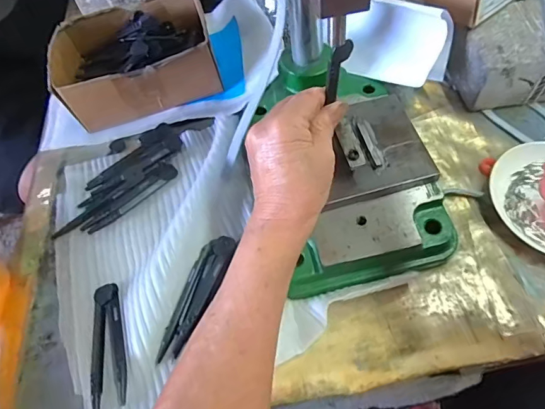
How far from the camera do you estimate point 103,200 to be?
42.2 centimetres

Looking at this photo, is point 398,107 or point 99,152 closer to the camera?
point 398,107

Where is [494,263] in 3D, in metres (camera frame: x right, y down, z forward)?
(0.190, 0.049, 0.360)

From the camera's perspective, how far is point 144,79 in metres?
0.42

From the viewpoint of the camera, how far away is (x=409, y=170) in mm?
359

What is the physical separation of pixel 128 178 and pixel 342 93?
0.775 ft

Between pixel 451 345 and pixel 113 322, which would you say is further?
pixel 113 322

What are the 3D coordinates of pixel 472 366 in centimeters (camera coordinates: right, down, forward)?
(14.8, 11.8, 32.0)

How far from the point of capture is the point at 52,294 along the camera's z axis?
382mm

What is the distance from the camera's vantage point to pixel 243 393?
0.821ft

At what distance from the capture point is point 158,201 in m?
0.42

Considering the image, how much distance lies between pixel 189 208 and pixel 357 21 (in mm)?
265

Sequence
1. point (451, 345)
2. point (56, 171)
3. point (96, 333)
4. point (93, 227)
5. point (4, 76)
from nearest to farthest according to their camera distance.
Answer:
1. point (451, 345)
2. point (96, 333)
3. point (93, 227)
4. point (56, 171)
5. point (4, 76)

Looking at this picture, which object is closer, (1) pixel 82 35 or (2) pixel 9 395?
(2) pixel 9 395

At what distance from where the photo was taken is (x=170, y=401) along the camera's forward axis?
0.808 feet

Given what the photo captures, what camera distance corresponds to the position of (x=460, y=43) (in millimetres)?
427

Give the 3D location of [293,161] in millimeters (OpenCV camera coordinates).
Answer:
(14, -30, 285)

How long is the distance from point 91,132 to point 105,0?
0.572 feet

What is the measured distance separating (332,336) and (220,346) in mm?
117

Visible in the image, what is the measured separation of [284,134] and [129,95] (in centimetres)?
22.2

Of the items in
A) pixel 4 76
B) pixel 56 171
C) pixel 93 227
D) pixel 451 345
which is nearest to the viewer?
pixel 451 345

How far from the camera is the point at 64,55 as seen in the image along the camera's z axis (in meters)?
0.46

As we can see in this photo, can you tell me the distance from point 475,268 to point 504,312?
0.133 feet
